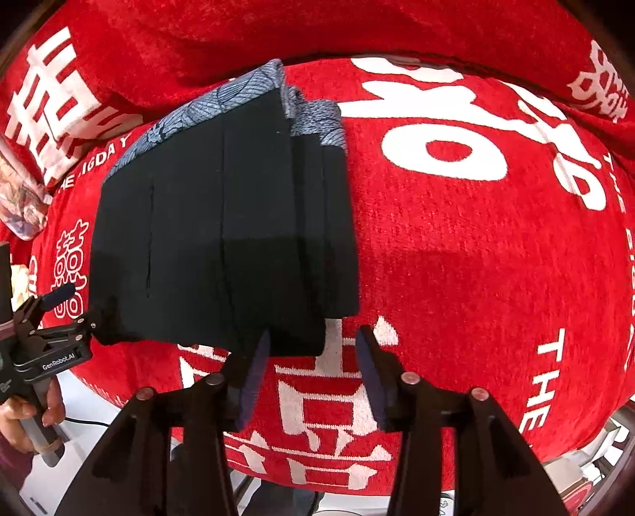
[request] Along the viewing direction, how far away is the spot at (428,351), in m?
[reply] 0.158 m.
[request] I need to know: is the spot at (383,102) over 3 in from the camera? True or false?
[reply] True.
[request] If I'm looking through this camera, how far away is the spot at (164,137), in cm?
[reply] 14.9 cm.
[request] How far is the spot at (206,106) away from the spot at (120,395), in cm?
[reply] 40.4 cm.
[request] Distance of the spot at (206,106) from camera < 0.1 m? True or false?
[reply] False.
